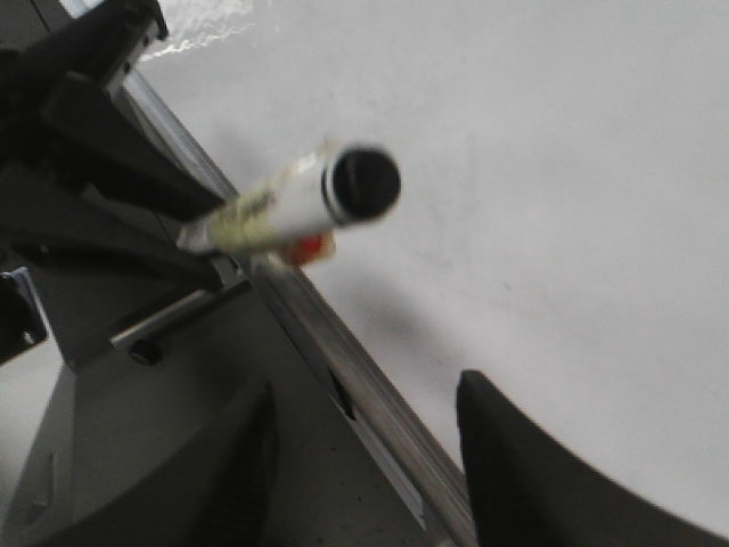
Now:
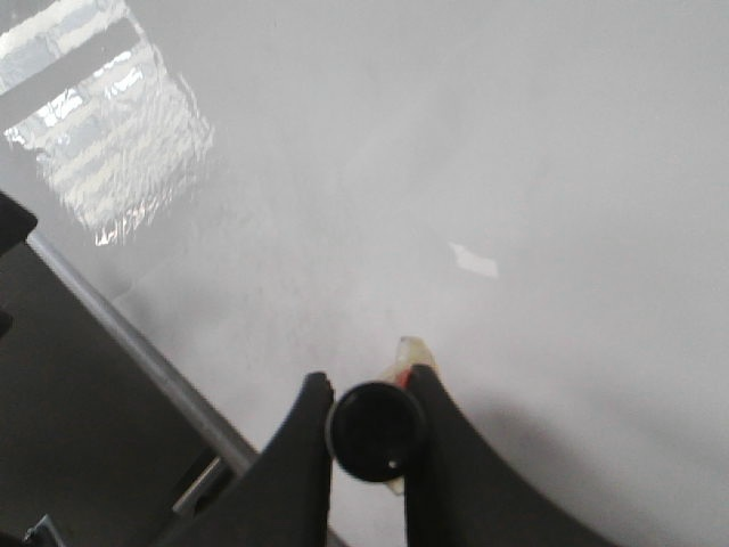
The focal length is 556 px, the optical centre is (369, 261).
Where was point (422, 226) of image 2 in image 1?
[534, 71]
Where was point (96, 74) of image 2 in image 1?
out of view
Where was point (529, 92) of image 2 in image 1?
out of view
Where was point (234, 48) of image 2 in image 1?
out of view
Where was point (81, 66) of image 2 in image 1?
out of view
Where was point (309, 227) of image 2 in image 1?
[407, 51]
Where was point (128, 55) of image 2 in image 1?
out of view
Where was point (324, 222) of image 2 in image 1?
[426, 49]
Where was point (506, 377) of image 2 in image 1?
[569, 225]
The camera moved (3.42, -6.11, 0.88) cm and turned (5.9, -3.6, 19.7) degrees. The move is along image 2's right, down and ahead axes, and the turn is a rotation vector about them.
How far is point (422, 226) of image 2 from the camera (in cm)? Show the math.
In image 1: (534, 71)
Lens distortion: small
Without the rotation = (534, 71) rotated by (-5.9, 3.6, -19.7) degrees = (502, 80)
Parallax in y = 80 - 226 = -146 px
Pixels from centre = 80 - 261 = -181 px
Depth = (focal length * move down - pixels from centre * move ahead) / parallax = (556 * (-6.11) - (-181) * 0.88) / (-146) = (-3397.16 - (-159.28)) / (-146) = -3237.88 / (-146) = 22.2 cm
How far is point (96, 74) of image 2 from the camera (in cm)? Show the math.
In image 1: out of view, so can't triangulate
Estimated depth: about 45.4 cm
